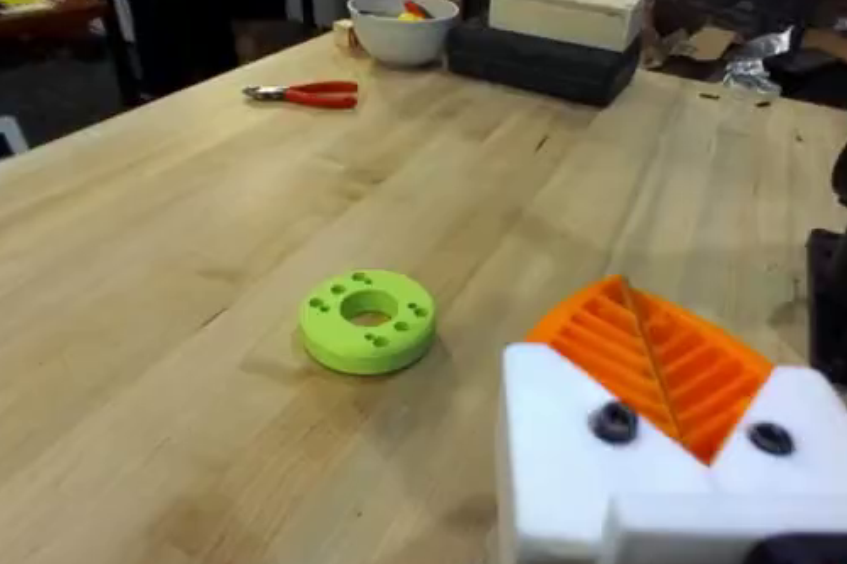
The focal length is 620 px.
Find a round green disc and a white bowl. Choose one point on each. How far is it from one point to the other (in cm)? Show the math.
Round green disc: pixel (368, 309), depth ≈ 41.9 cm
White bowl: pixel (402, 44), depth ≈ 80.0 cm
Gap in the image plane ≈ 32.1 cm
Depth gap = 80.0 - 41.9 = 38.1 cm
Straight-line distance = √(gap in the image plane² + depth gap²) = √(32.1² + 38.1²) = 49.8 cm
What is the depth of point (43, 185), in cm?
52.9
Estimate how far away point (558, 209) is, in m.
0.565
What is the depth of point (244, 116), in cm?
67.5
